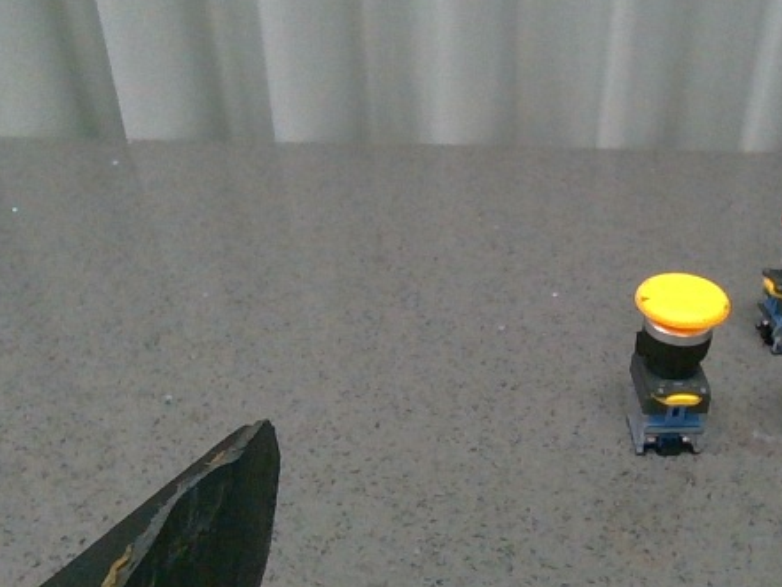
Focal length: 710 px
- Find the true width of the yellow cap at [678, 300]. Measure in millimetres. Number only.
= 38
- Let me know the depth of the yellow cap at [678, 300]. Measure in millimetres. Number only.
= 290
